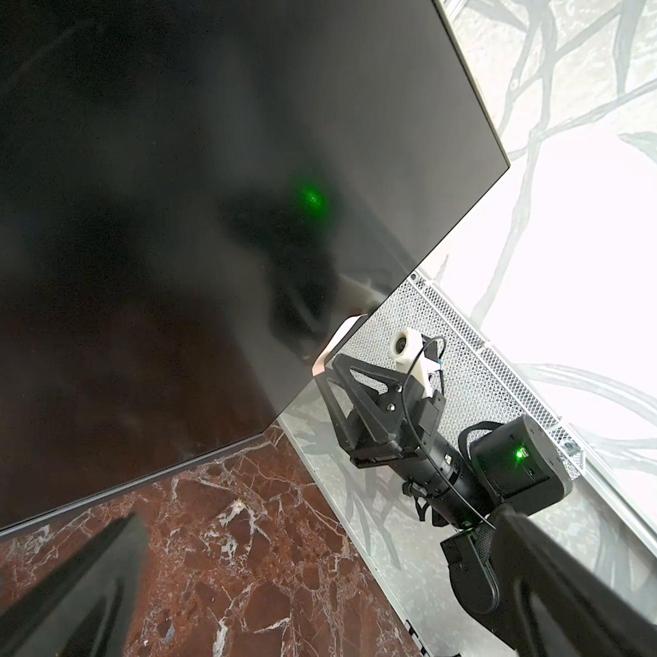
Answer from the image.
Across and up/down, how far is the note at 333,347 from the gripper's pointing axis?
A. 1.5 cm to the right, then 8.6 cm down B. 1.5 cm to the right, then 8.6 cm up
A.

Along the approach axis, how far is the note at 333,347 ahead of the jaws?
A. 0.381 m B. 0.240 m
B.

